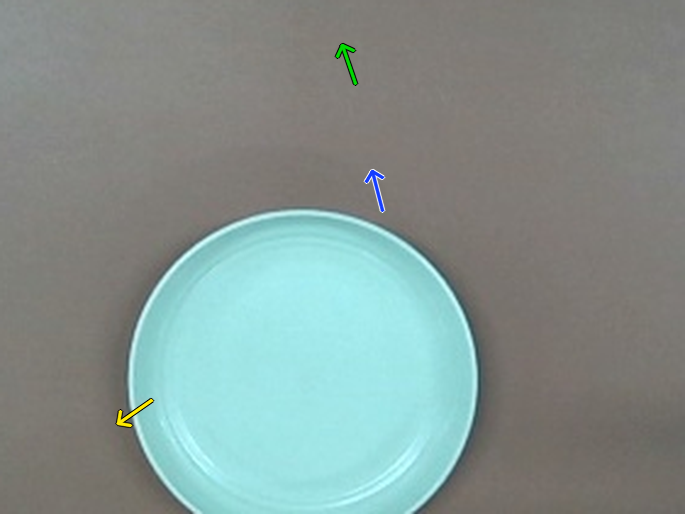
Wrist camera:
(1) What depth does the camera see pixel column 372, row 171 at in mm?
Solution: About 550 mm.
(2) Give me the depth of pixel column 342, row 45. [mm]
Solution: About 544 mm.
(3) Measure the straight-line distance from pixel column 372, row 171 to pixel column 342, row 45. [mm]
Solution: About 73 mm.
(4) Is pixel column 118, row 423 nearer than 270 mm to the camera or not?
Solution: Nope.
